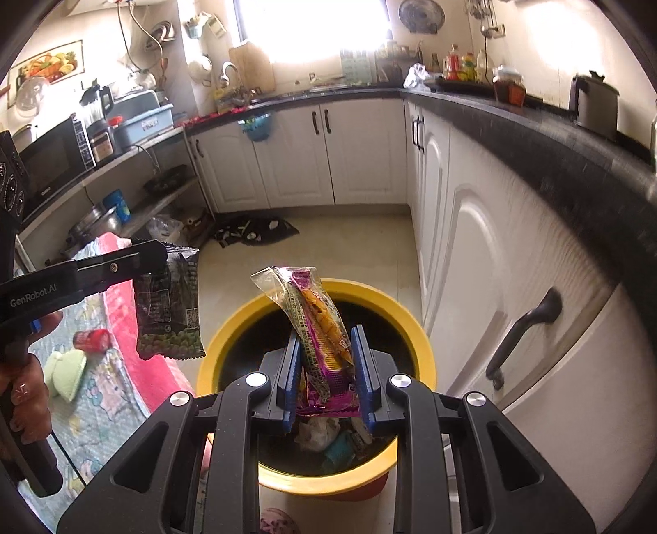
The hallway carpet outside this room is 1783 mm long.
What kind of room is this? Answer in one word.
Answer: Kitchen
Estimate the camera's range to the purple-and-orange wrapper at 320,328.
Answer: 11.5 cm.
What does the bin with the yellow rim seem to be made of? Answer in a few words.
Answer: Plastic
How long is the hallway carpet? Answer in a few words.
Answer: 1783 mm
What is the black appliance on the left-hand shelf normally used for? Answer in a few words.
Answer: Heating food
